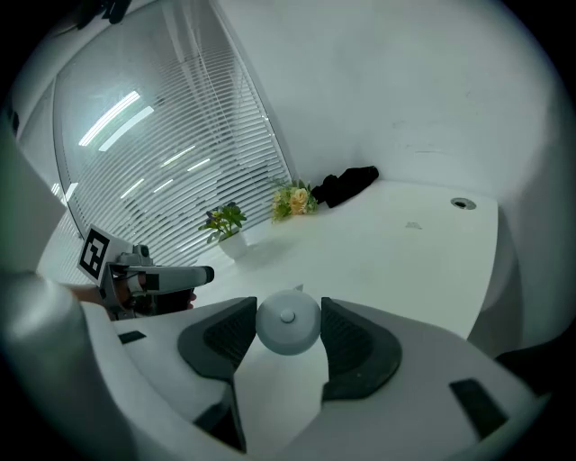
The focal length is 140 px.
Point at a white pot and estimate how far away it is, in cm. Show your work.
Location: (235, 247)
Edges: (224, 252), (245, 241)
Size in the image = sqrt((245 - 224)**2 + (252 - 241)**2) = 24 px
Real size ~ 6.4 cm
Depth = focal length * real size / size in the image = 140 * 6.4 / 24 = 37.3 cm
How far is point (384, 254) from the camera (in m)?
0.195
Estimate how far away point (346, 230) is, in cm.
29.2
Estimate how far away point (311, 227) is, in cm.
36.4
